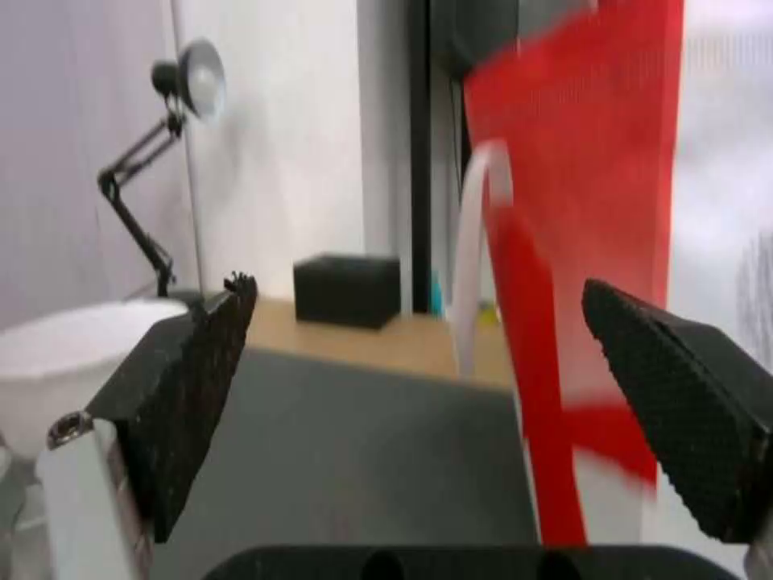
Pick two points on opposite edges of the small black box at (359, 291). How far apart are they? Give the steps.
Real size: about 22.9 cm
Edge pixels: (294, 288), (400, 294)
Apparent size = sqrt((400 - 294)^2 + (294 - 288)^2) = 106 px
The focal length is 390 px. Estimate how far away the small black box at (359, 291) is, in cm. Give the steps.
Distance = focal length * real size / apparent size = 390 * 22.9 / 106 = 84.3 cm
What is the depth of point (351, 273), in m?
0.789
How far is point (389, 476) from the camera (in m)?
0.422
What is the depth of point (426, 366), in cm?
63.9
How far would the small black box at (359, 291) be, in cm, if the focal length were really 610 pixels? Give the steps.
Distance = focal length * real size / apparent size = 610 * 22.9 / 106 = 131.8 cm
